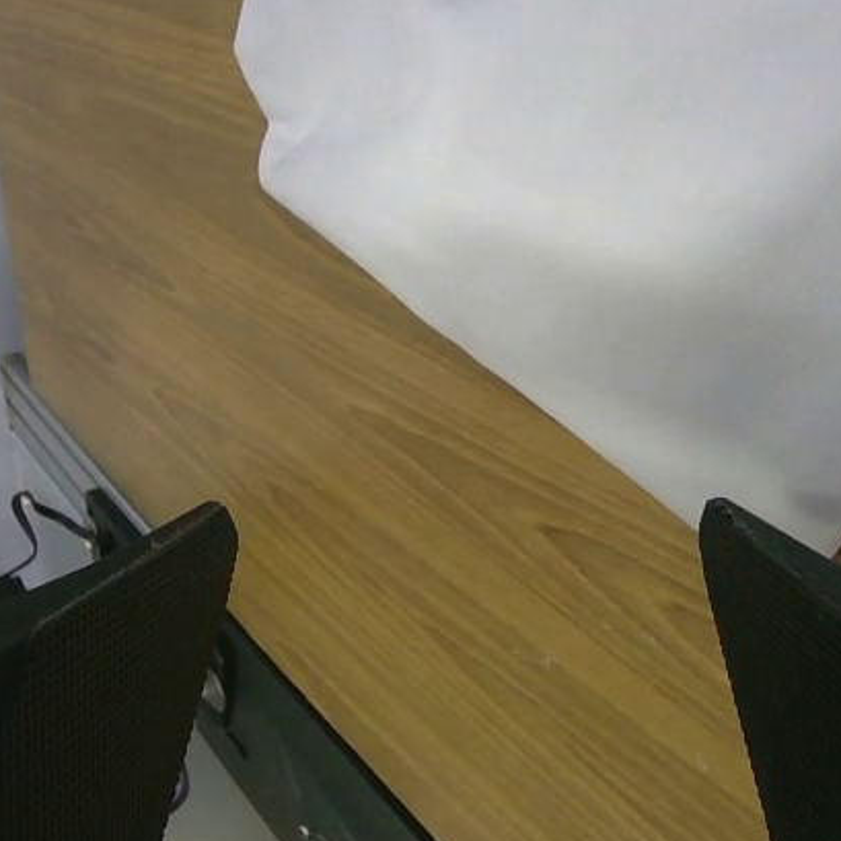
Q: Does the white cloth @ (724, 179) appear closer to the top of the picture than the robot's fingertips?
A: Yes.
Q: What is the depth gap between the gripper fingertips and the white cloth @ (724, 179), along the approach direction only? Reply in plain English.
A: In the gripper's forward direction, the gap from the tips to the white cloth measures 4.2 centimetres.
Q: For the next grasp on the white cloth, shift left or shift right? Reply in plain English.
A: Measured against the claw, the white cloth lies right.
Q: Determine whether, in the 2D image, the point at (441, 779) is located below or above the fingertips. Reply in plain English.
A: The point at (441, 779) appears below the fingertips in the 2D image.
